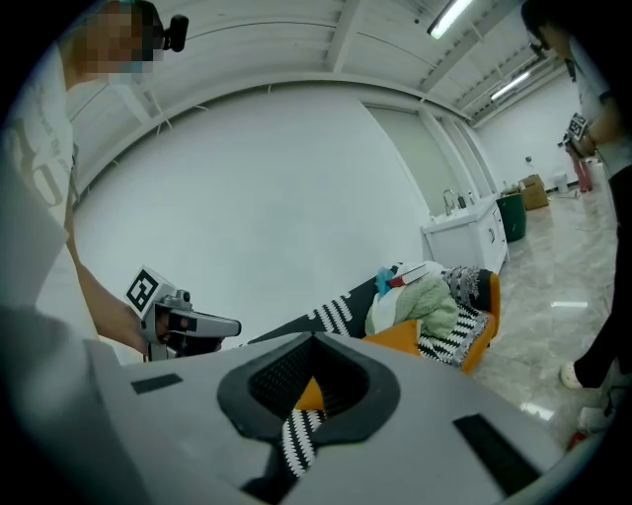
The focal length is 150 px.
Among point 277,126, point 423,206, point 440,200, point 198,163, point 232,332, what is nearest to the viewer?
point 232,332

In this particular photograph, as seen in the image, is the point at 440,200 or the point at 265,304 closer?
the point at 265,304

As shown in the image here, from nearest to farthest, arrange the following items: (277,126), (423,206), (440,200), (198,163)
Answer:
(198,163), (277,126), (423,206), (440,200)

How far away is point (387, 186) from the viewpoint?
112.9 cm

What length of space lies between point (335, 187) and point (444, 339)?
1.106 metres

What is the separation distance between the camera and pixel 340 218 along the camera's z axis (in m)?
1.004

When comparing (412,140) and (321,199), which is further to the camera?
(412,140)

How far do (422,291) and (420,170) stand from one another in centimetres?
169.8

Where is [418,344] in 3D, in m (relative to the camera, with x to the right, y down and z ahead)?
(0.449, 0.392, 0.535)

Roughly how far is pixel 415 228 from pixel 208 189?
1624 millimetres

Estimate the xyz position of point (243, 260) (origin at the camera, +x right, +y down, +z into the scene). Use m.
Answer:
(-0.444, 0.025, 0.849)

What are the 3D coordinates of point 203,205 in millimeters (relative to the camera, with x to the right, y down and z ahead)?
(-746, -338, 822)

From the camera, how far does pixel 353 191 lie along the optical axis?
1049 mm

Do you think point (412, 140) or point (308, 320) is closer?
point (308, 320)

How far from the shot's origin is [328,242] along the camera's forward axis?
0.969 m

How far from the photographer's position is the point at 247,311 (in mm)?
822

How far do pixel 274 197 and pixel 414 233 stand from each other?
3.758 feet

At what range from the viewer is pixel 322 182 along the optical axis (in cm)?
100.6

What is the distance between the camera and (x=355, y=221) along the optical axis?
1.026m

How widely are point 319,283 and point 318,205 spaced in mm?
518

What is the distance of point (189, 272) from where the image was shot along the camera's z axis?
76.7 centimetres

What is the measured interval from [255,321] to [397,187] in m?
1.501

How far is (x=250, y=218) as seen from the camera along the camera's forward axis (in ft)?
2.891
